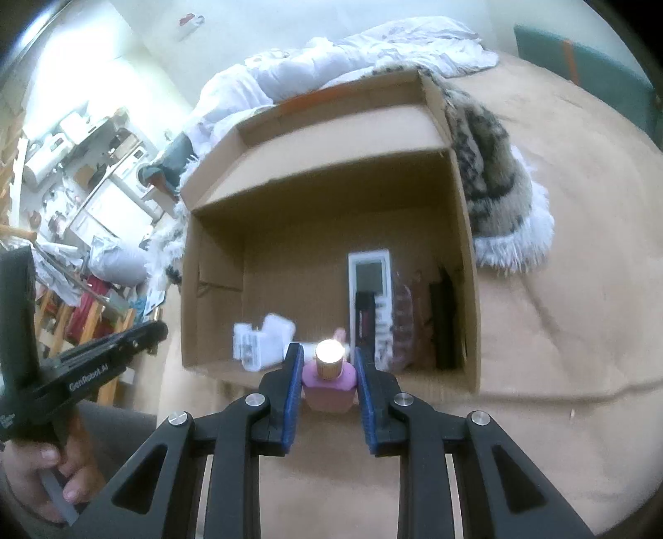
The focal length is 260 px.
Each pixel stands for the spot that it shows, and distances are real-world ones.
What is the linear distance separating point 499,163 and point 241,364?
39.7 cm

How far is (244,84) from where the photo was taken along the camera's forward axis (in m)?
0.498

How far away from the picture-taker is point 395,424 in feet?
0.232

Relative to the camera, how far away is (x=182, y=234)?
0.386 meters

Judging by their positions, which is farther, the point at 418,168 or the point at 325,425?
the point at 325,425

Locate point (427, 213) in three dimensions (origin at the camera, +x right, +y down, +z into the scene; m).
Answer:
(0.105, -0.079, 0.252)

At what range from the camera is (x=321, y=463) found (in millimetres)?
213

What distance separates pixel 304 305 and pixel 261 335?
0.067m

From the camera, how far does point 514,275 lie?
233 mm

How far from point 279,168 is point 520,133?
1.627ft

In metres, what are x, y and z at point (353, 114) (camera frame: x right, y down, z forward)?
(0.031, -0.230, 0.283)

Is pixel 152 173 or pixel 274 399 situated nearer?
pixel 274 399

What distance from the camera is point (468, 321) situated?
0.541ft

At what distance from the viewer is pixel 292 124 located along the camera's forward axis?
1.036ft

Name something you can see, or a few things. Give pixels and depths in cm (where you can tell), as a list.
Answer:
- tan bedspread [560,332]
- gold cap [329,359]: 9.5 cm
- white remote [369,286]: 25.1 cm
- white charger plug [265,336]: 25.9 cm

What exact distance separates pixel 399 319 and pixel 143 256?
82.48 inches

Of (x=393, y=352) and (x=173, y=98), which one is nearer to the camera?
(x=393, y=352)

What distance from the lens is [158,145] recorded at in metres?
2.172
